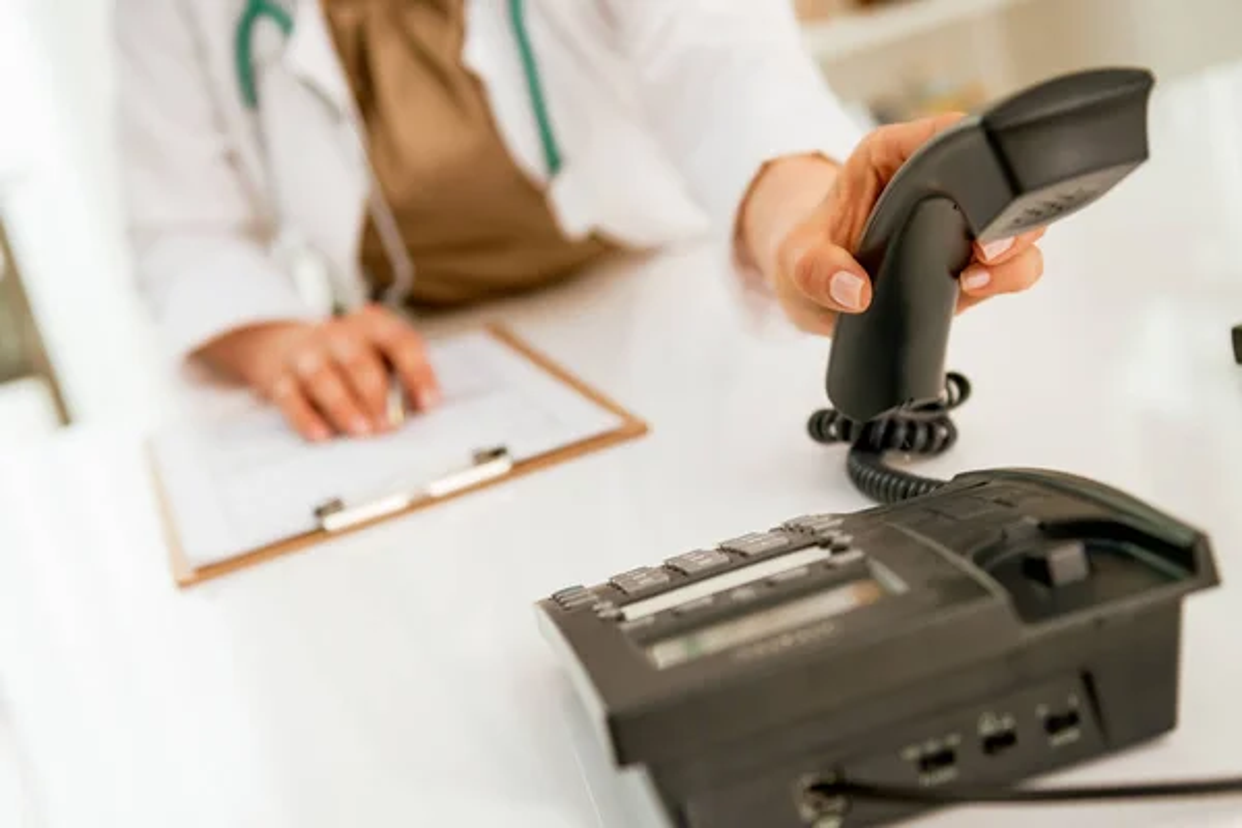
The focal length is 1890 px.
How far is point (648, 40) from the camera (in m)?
1.069
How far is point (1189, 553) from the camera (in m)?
0.568
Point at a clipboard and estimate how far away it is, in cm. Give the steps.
Pixel: (429, 493)
Opposite edges: (172, 564), (619, 406)
Size in the image = √((619 - 172)² + (564 - 406)²) = 474 px
True size ≈ 21.2 cm
Depth = focal length · true size / size in the image = 1890 · 21.2 / 474 = 84.5 cm
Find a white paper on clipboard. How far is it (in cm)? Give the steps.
Pixel: (297, 477)
Opposite edges: (168, 501), (574, 390)
Size in the image = √((574 - 168)² + (501 - 390)²) = 421 px
True size ≈ 20.3 cm
Depth = focal length · true size / size in the image = 1890 · 20.3 / 421 = 91.1 cm
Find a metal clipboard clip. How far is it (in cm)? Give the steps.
Pixel: (417, 495)
Opposite edges: (319, 524), (512, 460)
Size in the image = √((512 - 319)² + (524 - 460)²) = 203 px
True size ≈ 9.0 cm
Depth = focal length · true size / size in the image = 1890 · 9.0 / 203 = 83.8 cm
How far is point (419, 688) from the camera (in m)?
0.681
